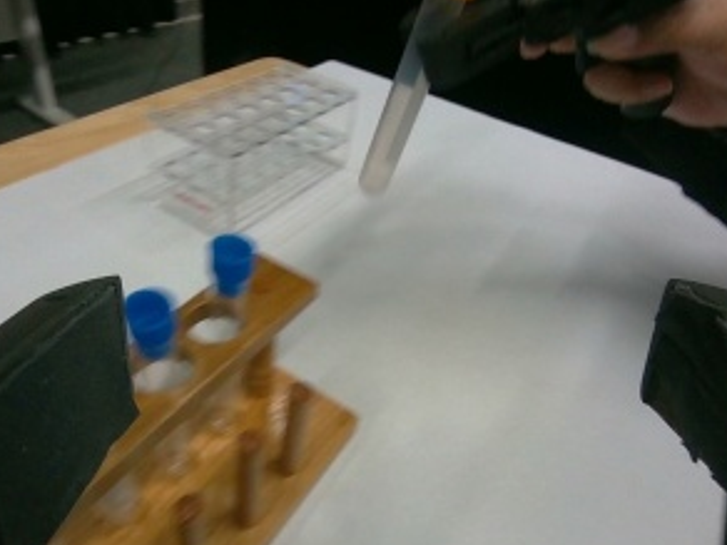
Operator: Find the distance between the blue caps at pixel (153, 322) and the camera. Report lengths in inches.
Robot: 6.2in.
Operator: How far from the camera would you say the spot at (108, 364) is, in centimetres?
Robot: 7.8cm.
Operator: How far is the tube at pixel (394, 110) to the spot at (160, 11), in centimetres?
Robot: 267.8cm.
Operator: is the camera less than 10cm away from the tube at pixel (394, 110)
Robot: No.
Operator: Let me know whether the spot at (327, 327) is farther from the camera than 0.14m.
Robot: Yes.
